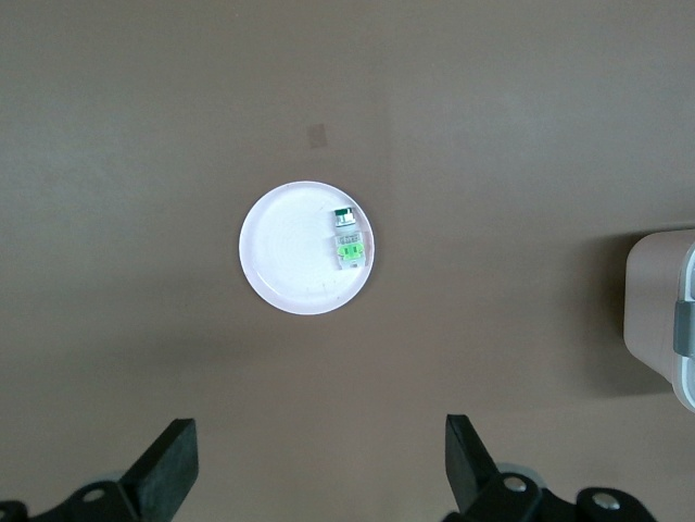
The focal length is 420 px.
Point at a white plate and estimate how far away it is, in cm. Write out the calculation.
Location: (288, 256)
Opposite edges: (239, 247), (374, 247)
Size in pixels = 374 − 239 = 135 px
Real size ≈ 18.6 cm
Depth = focal length × real size / size in pixels = 420 × 18.6 / 135 = 57.9 cm
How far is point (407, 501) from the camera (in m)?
0.668
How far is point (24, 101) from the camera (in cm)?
54.9
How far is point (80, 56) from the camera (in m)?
0.543
